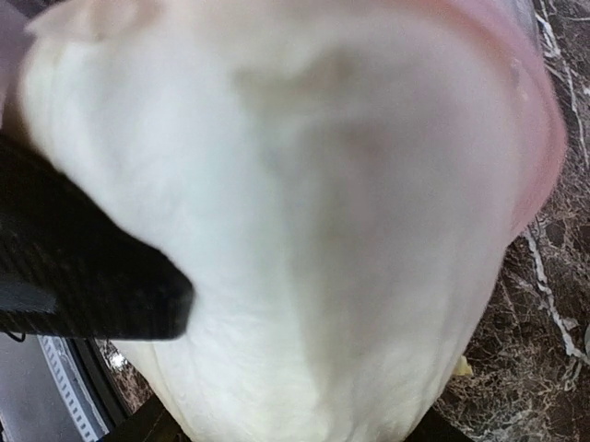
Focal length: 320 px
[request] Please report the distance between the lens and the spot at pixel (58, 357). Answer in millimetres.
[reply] 295 millimetres
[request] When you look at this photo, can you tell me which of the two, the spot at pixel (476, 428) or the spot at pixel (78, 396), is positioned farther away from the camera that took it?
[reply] the spot at pixel (78, 396)
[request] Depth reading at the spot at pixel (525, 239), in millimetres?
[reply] 156 millimetres
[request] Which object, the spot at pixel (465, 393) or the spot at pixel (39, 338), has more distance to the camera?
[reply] the spot at pixel (39, 338)
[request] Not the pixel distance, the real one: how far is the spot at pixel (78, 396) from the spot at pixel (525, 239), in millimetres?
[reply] 450 millimetres
